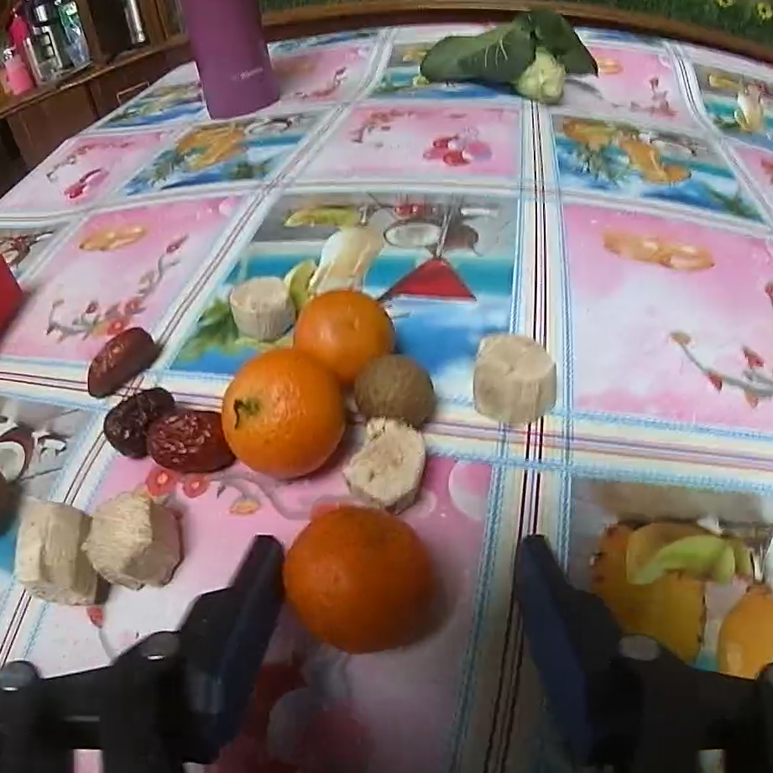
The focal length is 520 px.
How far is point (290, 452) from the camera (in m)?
0.131
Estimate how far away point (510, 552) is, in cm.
12.8
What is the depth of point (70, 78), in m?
1.032
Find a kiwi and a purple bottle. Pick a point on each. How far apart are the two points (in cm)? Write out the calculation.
Kiwi: at (395, 389), depth ≈ 14.2 cm
Purple bottle: at (242, 90), depth ≈ 35.0 cm
Difference across the image ≈ 29.2 cm
Depth difference = 35.0 - 14.2 = 20.8 cm
Distance = sqrt(difference across the image^2 + depth difference^2) = sqrt(29.2^2 + 20.8^2) = 35.9 cm
